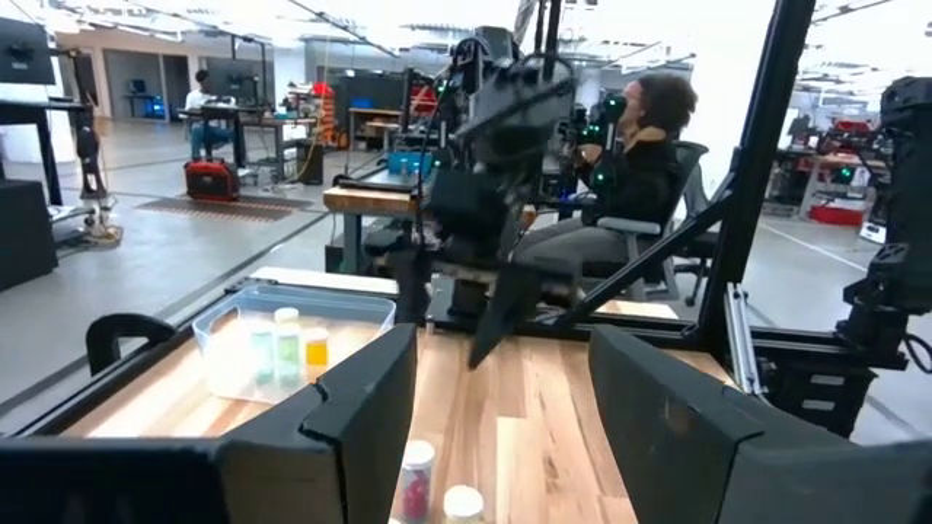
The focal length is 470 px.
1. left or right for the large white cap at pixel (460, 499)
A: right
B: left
B
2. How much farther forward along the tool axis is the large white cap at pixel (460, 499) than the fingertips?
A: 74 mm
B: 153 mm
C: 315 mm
B
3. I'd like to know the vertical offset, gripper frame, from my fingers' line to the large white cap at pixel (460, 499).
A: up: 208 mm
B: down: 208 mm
B
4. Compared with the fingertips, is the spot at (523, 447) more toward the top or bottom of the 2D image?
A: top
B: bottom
B
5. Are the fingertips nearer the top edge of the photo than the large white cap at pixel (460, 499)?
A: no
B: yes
B
